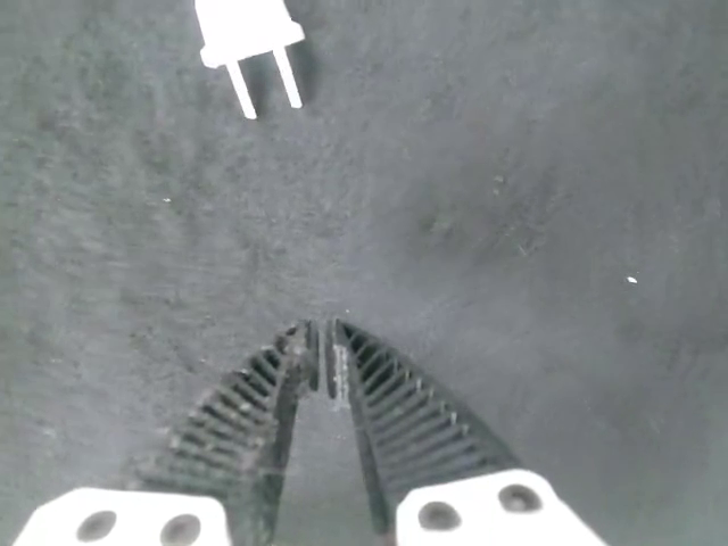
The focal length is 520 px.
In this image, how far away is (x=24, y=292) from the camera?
155 mm

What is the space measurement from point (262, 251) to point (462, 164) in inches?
2.49

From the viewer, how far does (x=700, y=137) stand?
0.479 feet

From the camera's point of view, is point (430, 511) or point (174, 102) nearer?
point (430, 511)

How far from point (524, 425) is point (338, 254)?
87 mm

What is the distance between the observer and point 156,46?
135 millimetres

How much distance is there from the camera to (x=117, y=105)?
0.139 metres

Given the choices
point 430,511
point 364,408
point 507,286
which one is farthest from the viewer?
point 507,286

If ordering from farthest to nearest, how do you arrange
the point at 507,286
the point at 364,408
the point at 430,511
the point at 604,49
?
1. the point at 507,286
2. the point at 604,49
3. the point at 364,408
4. the point at 430,511

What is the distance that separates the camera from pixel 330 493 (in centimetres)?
18.2

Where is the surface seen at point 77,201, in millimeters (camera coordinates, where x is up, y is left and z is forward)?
(18, 79, 147)

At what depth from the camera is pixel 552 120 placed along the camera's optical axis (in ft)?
0.471

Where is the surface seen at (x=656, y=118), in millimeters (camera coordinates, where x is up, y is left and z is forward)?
(41, -83, 144)

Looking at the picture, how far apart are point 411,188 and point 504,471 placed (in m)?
0.086

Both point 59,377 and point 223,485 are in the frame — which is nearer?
point 223,485

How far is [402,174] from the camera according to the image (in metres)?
0.147

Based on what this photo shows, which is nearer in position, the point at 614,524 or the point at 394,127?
the point at 394,127

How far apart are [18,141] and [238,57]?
0.215 ft

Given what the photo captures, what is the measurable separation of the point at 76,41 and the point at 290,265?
81 millimetres

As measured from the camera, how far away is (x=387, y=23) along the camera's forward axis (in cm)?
13.5

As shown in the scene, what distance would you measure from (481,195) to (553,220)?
23mm

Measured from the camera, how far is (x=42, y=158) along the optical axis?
143 millimetres

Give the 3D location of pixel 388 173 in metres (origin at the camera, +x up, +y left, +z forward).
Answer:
(0.026, -0.009, 0.147)
